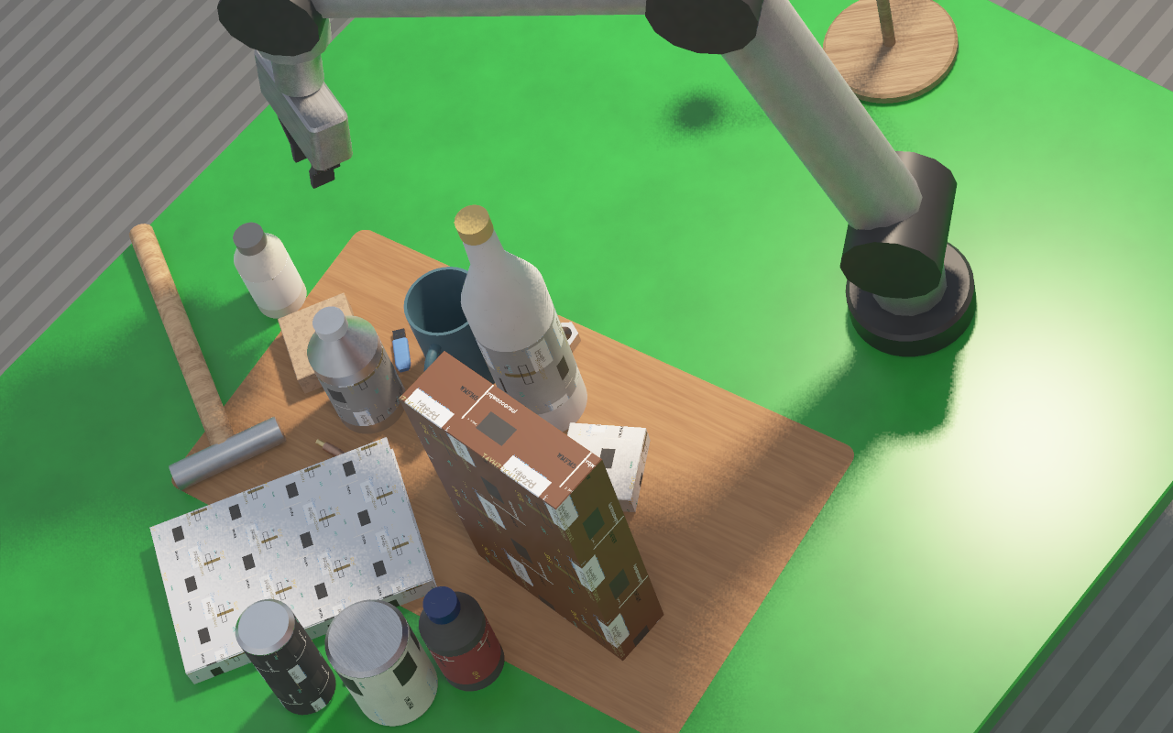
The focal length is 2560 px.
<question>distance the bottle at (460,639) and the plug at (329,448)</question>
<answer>0.31 meters</answer>
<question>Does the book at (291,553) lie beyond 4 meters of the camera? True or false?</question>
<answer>false</answer>
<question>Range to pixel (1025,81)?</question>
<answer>2.49 meters</answer>
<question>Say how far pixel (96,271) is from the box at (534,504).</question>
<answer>1.64 meters</answer>
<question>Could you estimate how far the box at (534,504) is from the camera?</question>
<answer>2.05 meters</answer>
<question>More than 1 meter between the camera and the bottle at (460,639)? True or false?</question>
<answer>true</answer>
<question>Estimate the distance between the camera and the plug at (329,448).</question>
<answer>2.42 meters</answer>
